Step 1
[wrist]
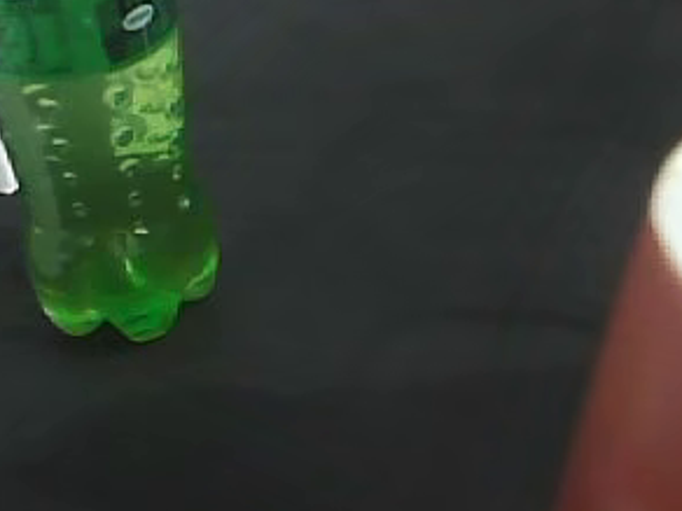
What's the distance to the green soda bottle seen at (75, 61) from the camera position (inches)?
11.7

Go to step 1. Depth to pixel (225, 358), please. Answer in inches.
13.2

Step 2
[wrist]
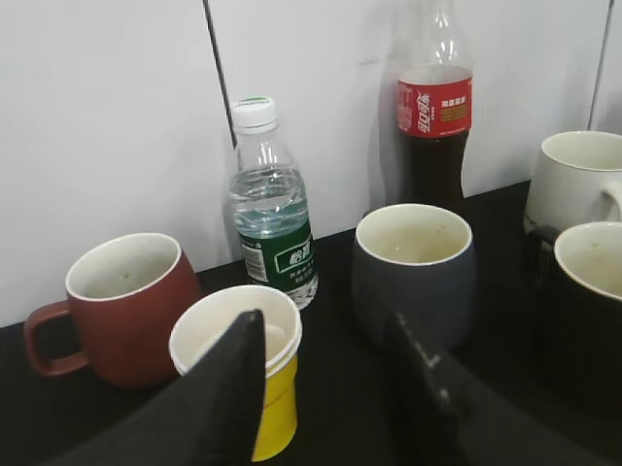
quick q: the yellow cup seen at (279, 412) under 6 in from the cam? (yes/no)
no

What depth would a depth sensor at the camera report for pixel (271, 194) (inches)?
13.3

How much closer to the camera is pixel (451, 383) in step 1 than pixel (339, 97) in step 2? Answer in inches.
4.3

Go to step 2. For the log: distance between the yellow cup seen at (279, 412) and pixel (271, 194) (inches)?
5.7

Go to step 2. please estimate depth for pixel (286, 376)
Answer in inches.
10.0

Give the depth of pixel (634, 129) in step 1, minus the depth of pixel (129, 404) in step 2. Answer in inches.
4.1

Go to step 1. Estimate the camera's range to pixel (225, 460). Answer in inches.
11.8

